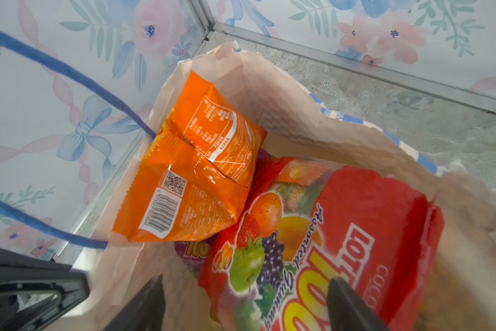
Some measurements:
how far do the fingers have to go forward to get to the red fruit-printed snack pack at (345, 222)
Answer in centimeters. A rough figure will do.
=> 4 cm
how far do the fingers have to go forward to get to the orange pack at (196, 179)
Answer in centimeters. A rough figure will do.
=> 8 cm
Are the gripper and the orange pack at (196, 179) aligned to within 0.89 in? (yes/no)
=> no
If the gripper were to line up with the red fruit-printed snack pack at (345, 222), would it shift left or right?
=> right
